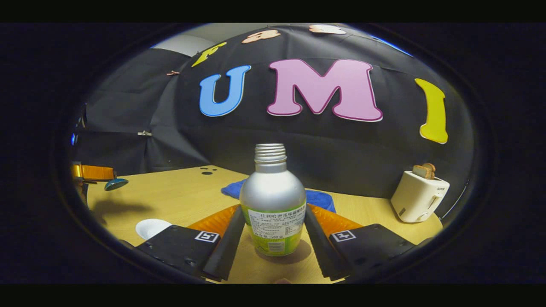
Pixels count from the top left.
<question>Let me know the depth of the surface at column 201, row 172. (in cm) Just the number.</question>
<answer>57.0</answer>
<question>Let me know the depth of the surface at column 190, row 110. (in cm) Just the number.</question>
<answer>51.6</answer>
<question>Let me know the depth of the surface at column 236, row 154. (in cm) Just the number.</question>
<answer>58.9</answer>
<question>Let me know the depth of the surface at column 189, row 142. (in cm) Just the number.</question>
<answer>60.5</answer>
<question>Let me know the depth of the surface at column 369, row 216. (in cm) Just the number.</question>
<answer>26.1</answer>
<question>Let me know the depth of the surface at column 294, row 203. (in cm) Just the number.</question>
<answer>10.8</answer>
